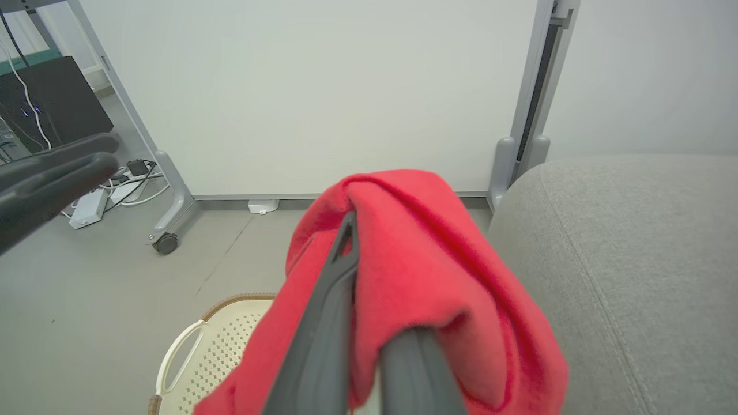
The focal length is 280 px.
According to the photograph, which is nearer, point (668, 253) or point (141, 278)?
point (668, 253)

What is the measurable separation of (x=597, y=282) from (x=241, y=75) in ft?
2.431

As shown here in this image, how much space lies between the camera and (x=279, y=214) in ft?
2.990

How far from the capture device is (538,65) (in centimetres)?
56.7

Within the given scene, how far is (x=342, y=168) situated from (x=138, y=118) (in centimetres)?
57.5

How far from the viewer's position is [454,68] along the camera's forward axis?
0.589 m

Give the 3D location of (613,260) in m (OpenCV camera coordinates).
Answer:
(0.228, 0.051, 0.251)

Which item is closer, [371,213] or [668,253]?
[371,213]

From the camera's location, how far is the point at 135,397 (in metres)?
0.518

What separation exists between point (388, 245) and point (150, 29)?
32.32 inches

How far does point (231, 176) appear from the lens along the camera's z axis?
84.2cm

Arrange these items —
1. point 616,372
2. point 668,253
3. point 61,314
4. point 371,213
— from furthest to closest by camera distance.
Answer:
point 61,314, point 668,253, point 616,372, point 371,213

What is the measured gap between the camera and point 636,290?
0.734 feet

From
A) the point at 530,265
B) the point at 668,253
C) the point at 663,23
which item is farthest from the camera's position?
the point at 663,23

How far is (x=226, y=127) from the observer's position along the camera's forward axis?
73.9 cm

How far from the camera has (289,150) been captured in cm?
76.1

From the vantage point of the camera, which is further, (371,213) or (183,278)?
(183,278)

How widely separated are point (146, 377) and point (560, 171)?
2.717ft

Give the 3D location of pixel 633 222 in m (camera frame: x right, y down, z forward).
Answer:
(0.269, 0.018, 0.272)

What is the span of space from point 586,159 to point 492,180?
35.8 centimetres

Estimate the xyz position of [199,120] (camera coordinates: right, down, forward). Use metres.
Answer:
(-0.439, -0.225, 0.735)

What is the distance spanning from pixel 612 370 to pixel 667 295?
0.256 ft

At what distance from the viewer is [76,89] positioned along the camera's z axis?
5.118 ft
